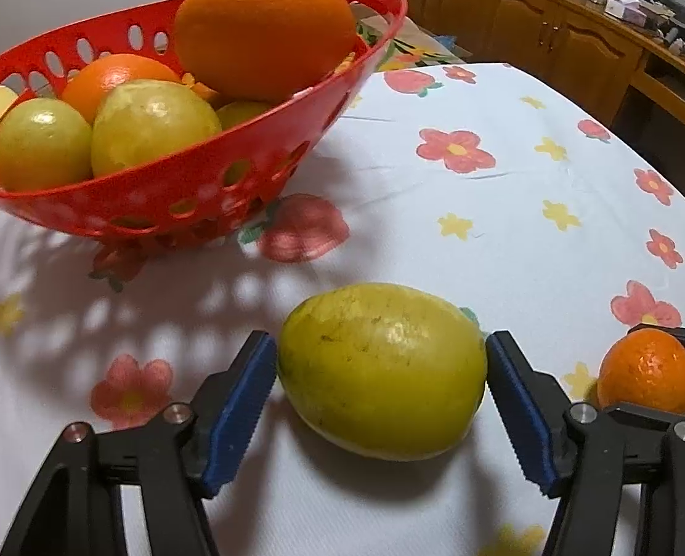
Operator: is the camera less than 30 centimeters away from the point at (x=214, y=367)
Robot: yes
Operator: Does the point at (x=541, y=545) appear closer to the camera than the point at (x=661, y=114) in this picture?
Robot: yes
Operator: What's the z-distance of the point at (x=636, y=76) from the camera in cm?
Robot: 82.5 centimeters
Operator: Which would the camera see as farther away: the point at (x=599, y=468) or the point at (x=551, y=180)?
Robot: the point at (x=551, y=180)
